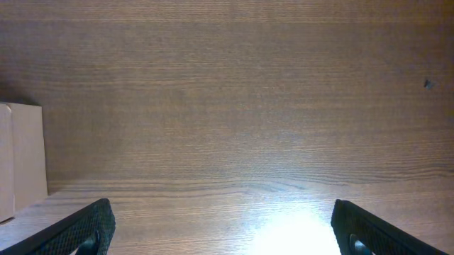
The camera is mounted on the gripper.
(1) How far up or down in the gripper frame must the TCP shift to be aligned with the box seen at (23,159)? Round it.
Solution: Shift 0.09 m down.
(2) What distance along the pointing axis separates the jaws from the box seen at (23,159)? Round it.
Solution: 0.17 m along the approach axis.
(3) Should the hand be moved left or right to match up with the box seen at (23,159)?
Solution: Confirmed: left.
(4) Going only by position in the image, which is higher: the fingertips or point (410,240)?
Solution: In the image, the fingertips appear higher than point (410,240).
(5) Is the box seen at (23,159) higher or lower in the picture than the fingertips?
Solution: In the picture, the box seen at (23,159) appears higher than the fingertips.
